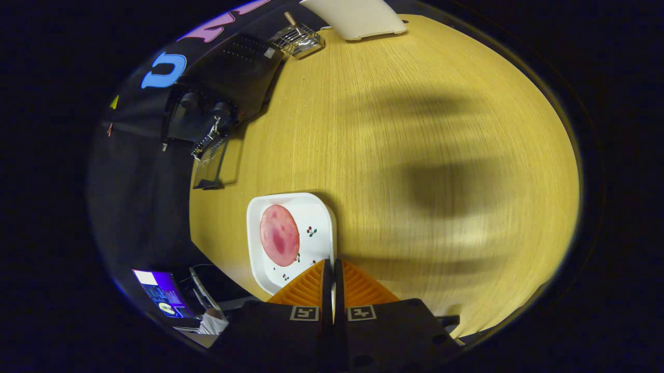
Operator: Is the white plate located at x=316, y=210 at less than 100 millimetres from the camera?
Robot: no
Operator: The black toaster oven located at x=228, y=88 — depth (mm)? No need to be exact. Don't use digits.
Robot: one hundred seventy-four millimetres
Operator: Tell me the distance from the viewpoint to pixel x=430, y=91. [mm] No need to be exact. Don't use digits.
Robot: one hundred twenty-one millimetres
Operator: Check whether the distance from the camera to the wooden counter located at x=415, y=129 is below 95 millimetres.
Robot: no
